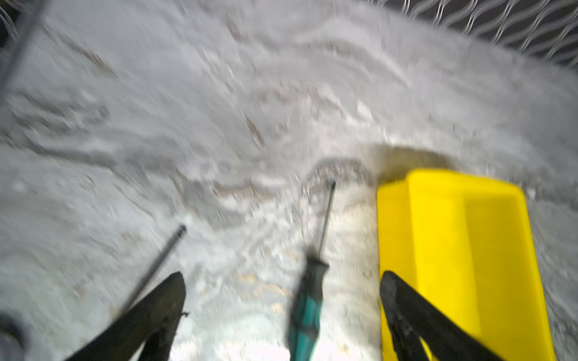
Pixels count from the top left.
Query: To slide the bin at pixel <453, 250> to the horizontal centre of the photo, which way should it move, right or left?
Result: Left.
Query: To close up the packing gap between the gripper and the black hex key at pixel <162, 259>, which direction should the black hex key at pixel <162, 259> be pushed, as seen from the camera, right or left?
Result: Right.
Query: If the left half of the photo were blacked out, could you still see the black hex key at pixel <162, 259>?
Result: No.
